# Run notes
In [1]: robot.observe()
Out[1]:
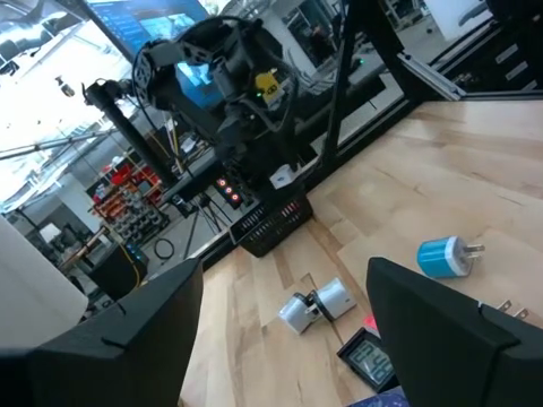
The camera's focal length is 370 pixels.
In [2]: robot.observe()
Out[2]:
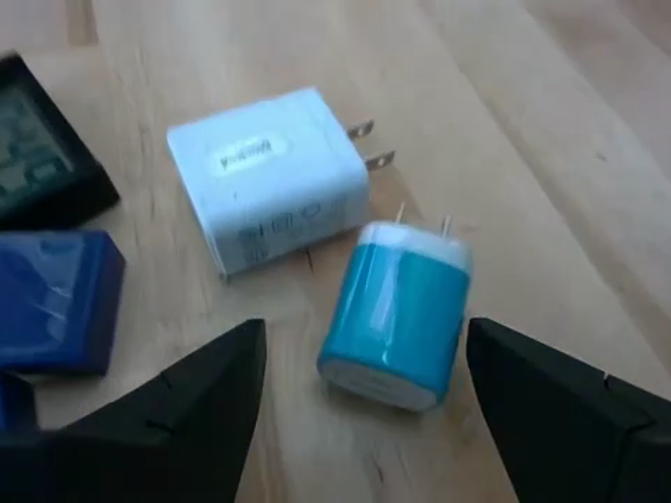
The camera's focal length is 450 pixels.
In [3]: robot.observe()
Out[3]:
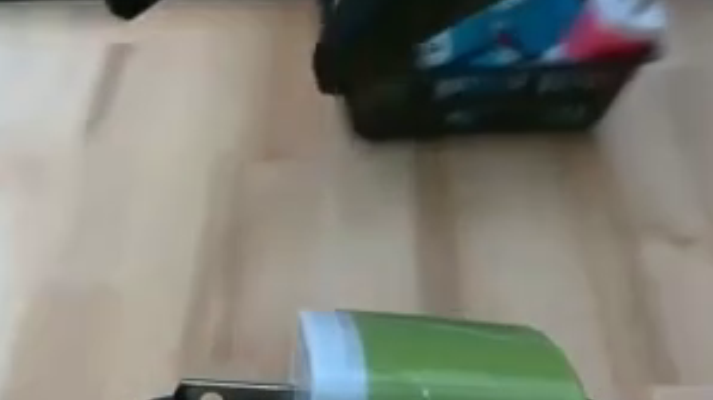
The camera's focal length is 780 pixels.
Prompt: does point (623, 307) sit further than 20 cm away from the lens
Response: yep

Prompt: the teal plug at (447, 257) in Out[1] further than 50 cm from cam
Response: nope

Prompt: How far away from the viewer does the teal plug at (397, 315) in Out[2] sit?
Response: approx. 9.2 cm

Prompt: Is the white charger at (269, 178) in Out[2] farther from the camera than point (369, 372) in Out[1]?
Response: nope

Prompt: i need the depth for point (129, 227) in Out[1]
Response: approx. 407.0 cm

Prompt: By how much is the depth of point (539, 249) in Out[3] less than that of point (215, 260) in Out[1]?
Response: 42.7 cm

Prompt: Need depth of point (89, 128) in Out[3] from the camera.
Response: approx. 41.5 cm

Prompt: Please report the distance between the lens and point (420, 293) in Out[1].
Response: approx. 8.2 cm

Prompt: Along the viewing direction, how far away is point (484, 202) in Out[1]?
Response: approx. 38.1 cm

